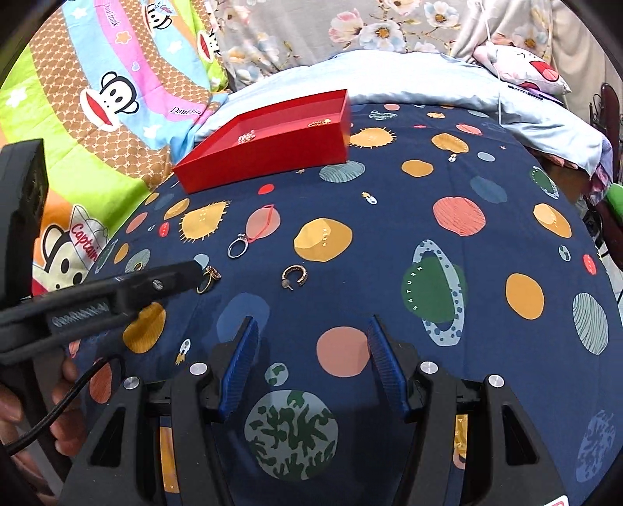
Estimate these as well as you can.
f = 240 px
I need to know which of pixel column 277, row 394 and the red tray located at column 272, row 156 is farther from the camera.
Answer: the red tray located at column 272, row 156
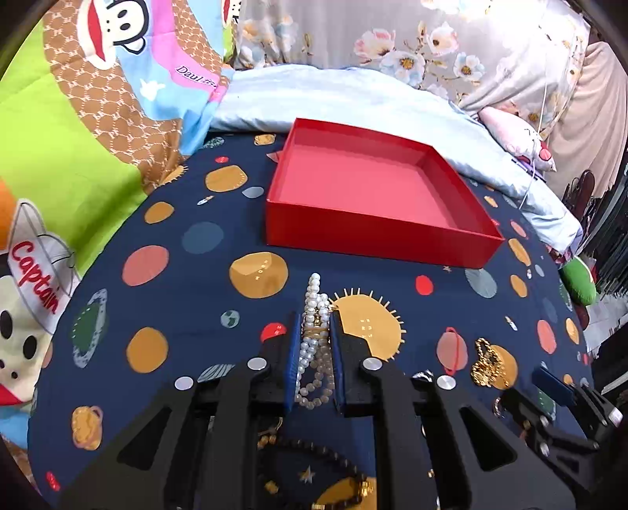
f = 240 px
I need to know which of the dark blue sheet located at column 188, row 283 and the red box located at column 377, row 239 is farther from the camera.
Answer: the red box
